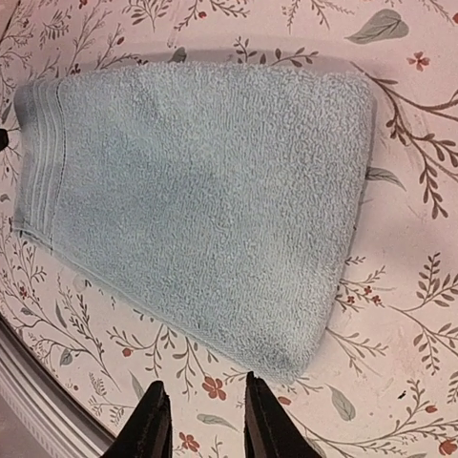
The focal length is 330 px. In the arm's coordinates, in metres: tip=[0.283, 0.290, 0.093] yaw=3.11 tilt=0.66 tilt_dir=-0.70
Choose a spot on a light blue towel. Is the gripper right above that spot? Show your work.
Light blue towel: at (197, 185)
Spot straight below the gripper: (282, 323)
Gap right in the picture ≈ -0.047 m
Gap up in the picture ≈ 0.071 m
Picture right, in the arm's axes = (cos(yaw), sin(yaw)) = (cos(3.11), sin(3.11)) = (-1.000, 0.032)
Picture up, in the arm's axes = (-sin(yaw), cos(yaw)) = (-0.032, -1.000)
Move = gap right × picture right + gap up × picture up = -0.047 × (-1.000, 0.032) + 0.071 × (-0.032, -1.000) = (0.045, -0.073) m
Goal = tip + move = (0.283, 0.290) + (0.045, -0.073) = (0.328, 0.217) m
Length of the move = √(0.045² + (-0.073)²) = 0.086 m
Lined up (within 0.02 m)? 0.086 ≥ 0.02, so no
